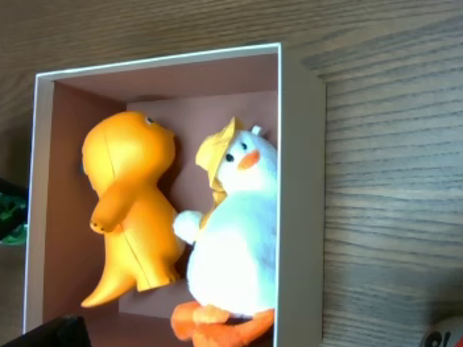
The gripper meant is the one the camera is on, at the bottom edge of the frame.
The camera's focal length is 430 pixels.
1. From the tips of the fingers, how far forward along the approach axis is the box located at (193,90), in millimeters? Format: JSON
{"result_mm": 265}
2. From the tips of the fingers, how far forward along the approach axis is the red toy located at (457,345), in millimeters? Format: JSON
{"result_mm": 103}
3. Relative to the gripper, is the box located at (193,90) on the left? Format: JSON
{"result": true}
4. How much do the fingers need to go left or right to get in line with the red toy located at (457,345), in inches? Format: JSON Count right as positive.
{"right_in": 3.7}
